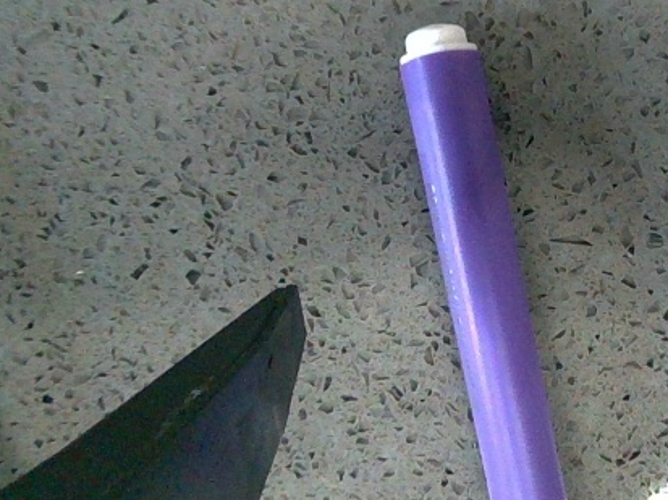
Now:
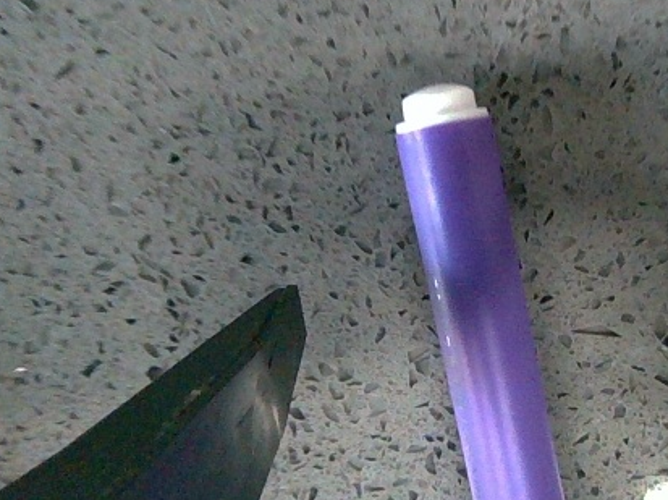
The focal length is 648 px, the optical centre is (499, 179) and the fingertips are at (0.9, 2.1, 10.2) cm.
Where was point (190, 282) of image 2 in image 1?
[224, 197]
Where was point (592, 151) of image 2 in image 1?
[566, 85]
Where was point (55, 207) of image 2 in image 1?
[111, 133]
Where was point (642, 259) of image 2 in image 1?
[610, 178]
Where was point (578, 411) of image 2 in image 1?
[555, 310]
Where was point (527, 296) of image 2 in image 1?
[512, 210]
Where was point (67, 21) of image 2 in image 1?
out of view
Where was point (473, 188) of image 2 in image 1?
[467, 121]
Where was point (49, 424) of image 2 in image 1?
[103, 320]
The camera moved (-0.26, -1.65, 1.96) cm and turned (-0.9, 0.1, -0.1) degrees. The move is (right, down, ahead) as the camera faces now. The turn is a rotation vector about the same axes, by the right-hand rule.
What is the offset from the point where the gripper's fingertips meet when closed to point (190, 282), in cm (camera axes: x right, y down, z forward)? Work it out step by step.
Match in image 1: (224, 197)
Lens distortion: small
Corrected for the turn = (224, 197) rotated by (0.9, -0.1, 0.1) degrees = (223, 186)
Shift in y = 186 - 282 = -96 px
Pixels from centre = 186 - 179 = 7 px
Depth = (focal length * move down - pixels from centre * move ahead) / shift = (648 * (-1.65) - 7 * 1.96) / (-96) = (-1069.2 - 13.72) / (-96) = -1082.92 / (-96) = 11.3 cm
Right of the camera = (x - centre x) * depth / focal length = (190 - 499) * 11.3 / 648 = -5.4 cm
Down from the camera = (y - centre y) * depth / focal length = (282 - 179) * 11.3 / 648 = 1.8 cm
From the fingertips = (right, down, depth) - fingertips = (-5.4, 1.8, 11.3) - (0.9, 2.1, 10.2) = (-6.3, -0.3, 1.1) cm
Would closing now pinch that exact spot? no
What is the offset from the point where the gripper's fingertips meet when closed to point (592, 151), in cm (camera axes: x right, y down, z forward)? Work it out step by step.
Match in image 1: (566, 85)
Lens distortion: small
Corrected for the turn = (566, 85) rotated by (0.9, -0.1, 0.1) degrees = (565, 75)
Shift in y = 75 - 151 = -76 px
Pixels from centre = 75 - 179 = -104 px
Depth = (focal length * move down - pixels from centre * move ahead) / shift = (648 * (-1.65) - (-104) * 1.96) / (-76) = (-1069.2 - (-203.84)) / (-76) = -865.36 / (-76) = 11.4 cm
Right of the camera = (x - centre x) * depth / focal length = (592 - 499) * 11.4 / 648 = 1.6 cm
Down from the camera = (y - centre y) * depth / focal length = (151 - 179) * 11.4 / 648 = -0.5 cm
From the fingertips = (right, down, depth) - fingertips = (1.6, -0.5, 11.4) - (0.9, 2.1, 10.2) = (0.7, -2.6, 1.2) cm
Would closing now pinch that exact spot? no
